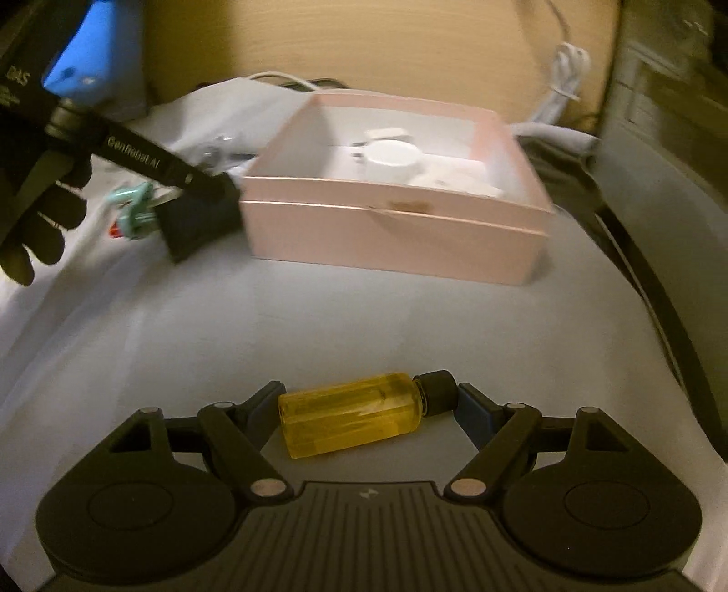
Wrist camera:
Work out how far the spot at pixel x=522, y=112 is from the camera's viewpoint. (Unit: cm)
36.4 cm
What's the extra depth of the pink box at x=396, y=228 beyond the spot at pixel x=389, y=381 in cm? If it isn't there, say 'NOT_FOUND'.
7.1 cm
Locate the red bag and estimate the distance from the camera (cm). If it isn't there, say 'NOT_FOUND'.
NOT_FOUND
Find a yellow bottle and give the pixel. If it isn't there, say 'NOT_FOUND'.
x=355, y=419
